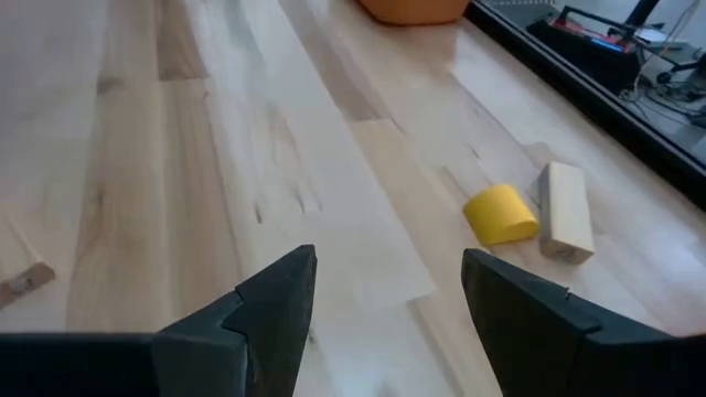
Which side of centre, right or left, is the only one the yellow block at pixel (502, 213) is absent from?
left
Of the two sideways gaps around the tan block at pixel (563, 210), is the gap to the left border the smaller one?
no
